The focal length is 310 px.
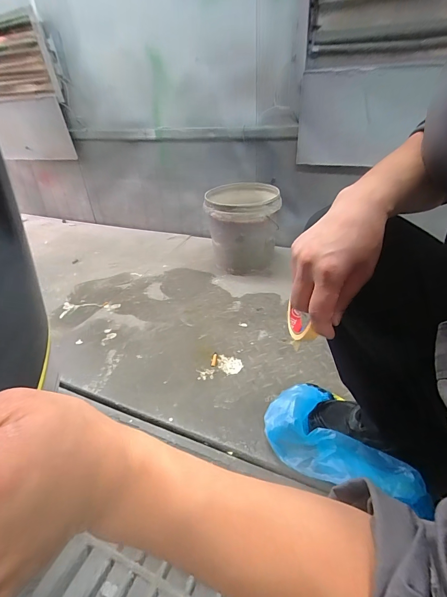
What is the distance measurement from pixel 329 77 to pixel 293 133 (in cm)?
21.3

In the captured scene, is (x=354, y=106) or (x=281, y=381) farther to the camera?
(x=354, y=106)

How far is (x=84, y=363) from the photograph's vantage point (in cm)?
80.2

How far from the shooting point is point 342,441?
20.49 inches

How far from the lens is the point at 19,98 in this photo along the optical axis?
1.474 meters

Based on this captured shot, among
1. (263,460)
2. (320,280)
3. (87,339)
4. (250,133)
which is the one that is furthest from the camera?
(250,133)

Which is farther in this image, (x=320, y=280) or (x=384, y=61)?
(x=384, y=61)

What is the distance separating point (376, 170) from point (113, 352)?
73.4 centimetres

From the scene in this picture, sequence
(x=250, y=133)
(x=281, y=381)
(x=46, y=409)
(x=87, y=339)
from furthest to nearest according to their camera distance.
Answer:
1. (x=250, y=133)
2. (x=87, y=339)
3. (x=281, y=381)
4. (x=46, y=409)

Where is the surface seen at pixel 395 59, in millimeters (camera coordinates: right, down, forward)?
(490, -683, 889)

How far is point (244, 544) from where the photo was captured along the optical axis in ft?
0.601

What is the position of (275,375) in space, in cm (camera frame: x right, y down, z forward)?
(12.5, 18.2, 73.8)

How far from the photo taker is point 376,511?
21.4 cm

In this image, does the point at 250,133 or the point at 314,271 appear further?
the point at 250,133

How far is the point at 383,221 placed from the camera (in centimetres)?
31.3

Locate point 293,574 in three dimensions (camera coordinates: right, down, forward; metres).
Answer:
(0.041, 0.162, 0.183)

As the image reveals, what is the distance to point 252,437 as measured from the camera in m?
0.607

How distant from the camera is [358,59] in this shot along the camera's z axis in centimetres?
91.6

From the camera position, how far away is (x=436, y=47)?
855mm

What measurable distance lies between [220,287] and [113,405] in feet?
1.770

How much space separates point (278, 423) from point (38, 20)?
1755 millimetres

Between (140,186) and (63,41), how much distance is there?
0.600 meters

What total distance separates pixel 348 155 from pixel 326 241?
87.5 cm
